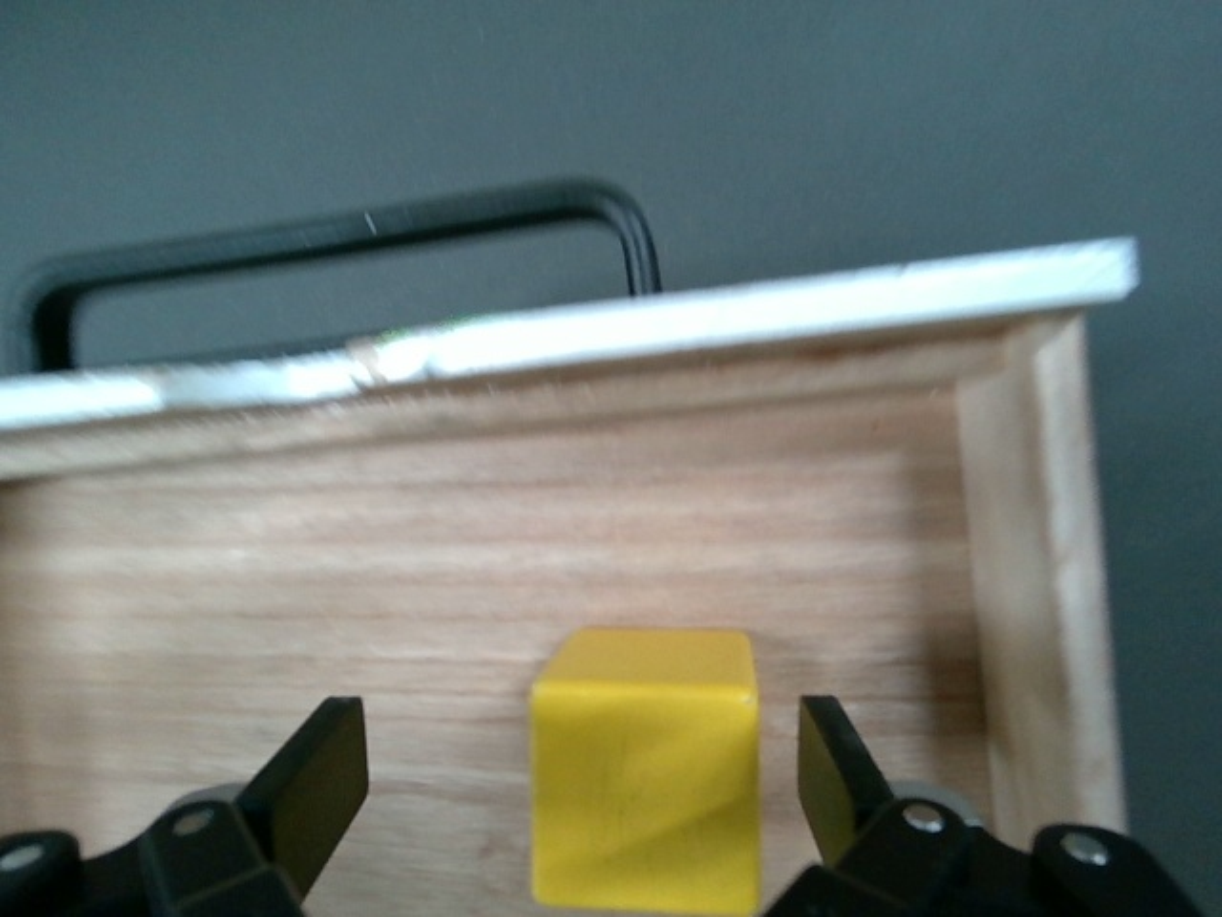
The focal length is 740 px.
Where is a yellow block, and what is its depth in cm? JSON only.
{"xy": [648, 786], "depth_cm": 15.0}
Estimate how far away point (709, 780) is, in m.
0.148
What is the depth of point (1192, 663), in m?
0.294
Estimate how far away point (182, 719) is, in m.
0.220
